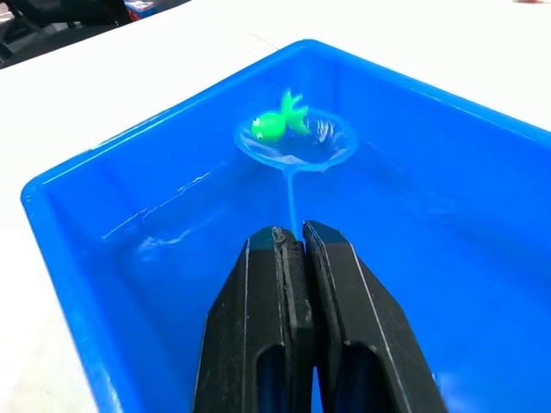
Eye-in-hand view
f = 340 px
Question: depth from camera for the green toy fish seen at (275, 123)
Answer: 22.4 centimeters

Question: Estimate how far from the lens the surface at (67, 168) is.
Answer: 18.6 centimeters

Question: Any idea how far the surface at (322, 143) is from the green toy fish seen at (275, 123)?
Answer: 3.7 centimeters

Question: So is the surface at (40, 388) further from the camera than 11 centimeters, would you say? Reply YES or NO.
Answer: YES

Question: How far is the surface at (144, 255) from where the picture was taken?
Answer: 21.8 centimeters

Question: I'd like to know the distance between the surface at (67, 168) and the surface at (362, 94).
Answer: 18.7 centimeters

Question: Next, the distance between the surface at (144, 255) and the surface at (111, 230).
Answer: 2.7 centimeters

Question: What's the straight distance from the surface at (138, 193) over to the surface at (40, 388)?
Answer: 12.3 centimeters

